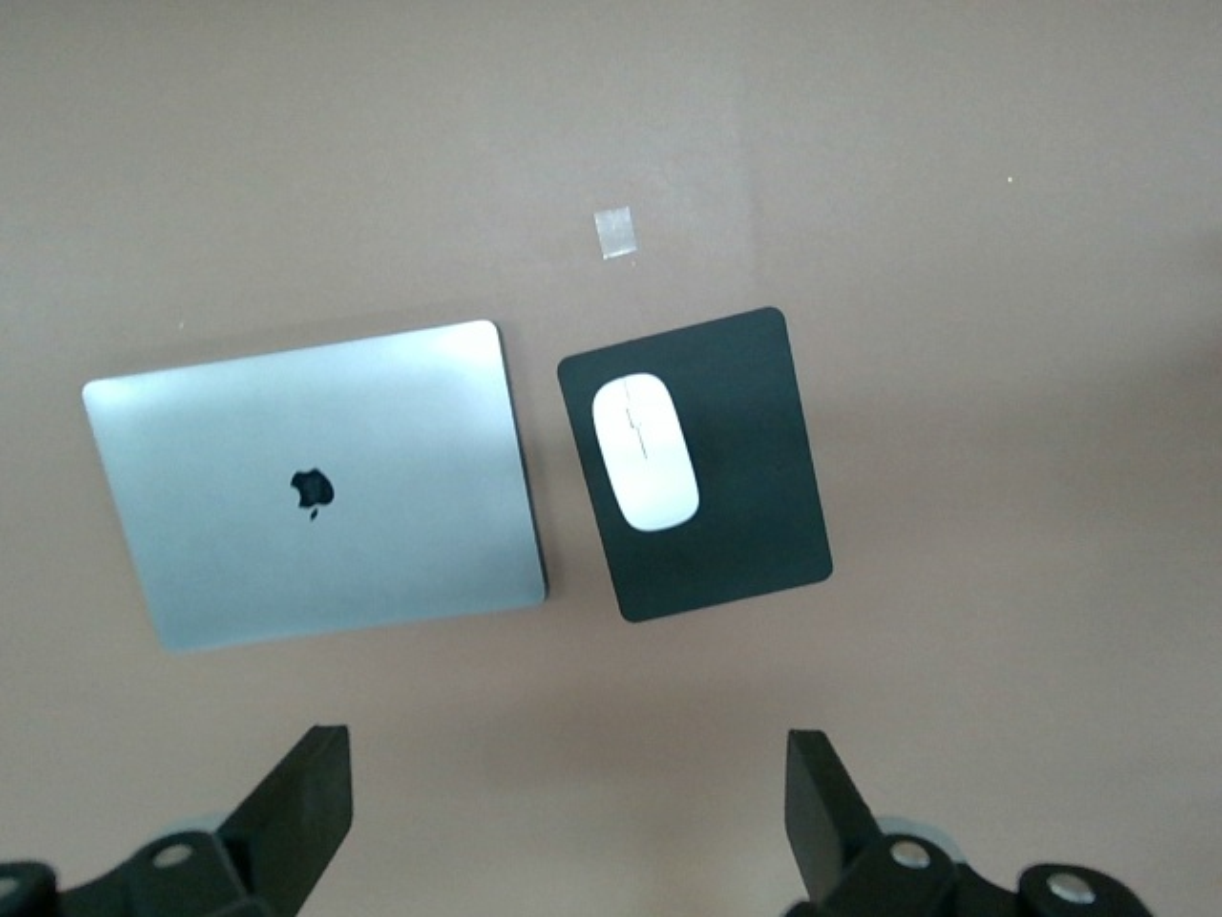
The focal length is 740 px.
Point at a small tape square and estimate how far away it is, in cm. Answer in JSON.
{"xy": [617, 230], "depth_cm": 50.1}
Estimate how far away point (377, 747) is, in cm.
59.4
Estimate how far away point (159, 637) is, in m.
0.57
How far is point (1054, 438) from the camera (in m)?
0.53
